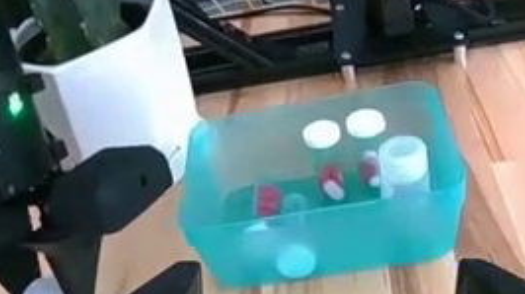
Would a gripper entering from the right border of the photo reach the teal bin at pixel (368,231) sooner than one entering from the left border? yes
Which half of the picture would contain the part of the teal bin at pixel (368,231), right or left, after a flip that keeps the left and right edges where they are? right
